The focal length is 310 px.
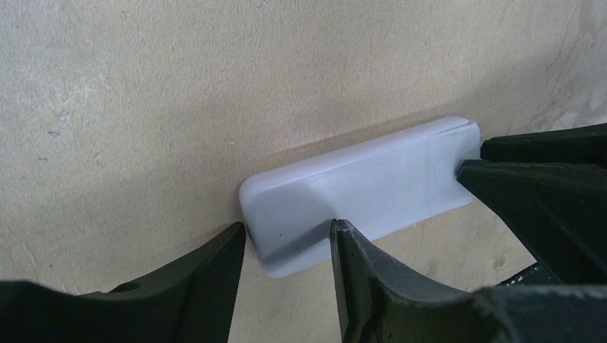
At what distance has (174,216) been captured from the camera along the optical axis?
14.2cm

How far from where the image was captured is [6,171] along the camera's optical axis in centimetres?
11.5

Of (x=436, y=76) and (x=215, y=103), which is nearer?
(x=215, y=103)

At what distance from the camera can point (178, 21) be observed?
0.389 feet

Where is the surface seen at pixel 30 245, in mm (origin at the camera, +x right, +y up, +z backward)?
(-115, -29, -125)

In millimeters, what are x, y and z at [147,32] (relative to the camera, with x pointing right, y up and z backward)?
(-62, 54, -116)

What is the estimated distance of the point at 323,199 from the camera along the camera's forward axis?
146 mm

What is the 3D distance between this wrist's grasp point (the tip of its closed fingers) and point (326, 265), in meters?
0.05

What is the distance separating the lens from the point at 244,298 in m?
0.17

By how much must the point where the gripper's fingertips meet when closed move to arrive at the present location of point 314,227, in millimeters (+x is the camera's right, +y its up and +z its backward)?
(11, -2, -1)

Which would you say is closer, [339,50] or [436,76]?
[339,50]

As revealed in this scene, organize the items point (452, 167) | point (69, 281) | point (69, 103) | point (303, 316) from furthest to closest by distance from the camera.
point (303, 316)
point (452, 167)
point (69, 281)
point (69, 103)

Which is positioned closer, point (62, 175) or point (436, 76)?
point (62, 175)

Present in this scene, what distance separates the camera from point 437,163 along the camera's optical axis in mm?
164

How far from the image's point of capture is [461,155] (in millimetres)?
168

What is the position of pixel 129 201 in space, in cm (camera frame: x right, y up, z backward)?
(-7.8, -1.2, -13.3)

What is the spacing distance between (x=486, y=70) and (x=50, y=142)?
0.718ft

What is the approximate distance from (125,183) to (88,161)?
16mm

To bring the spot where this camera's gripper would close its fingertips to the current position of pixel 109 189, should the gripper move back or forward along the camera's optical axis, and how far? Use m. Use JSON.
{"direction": "back", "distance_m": 0.019}

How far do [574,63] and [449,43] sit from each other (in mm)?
109

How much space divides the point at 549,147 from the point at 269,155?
0.14 meters

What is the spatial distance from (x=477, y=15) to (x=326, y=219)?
13.8cm

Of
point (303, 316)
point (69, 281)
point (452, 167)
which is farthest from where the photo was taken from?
point (303, 316)

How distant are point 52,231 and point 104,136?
1.84 inches

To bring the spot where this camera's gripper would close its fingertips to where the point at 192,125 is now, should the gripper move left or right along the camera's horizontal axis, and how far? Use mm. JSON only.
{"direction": "left", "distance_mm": 42}

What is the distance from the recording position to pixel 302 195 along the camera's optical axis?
141 millimetres

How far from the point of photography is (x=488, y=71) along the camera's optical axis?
7.10 inches
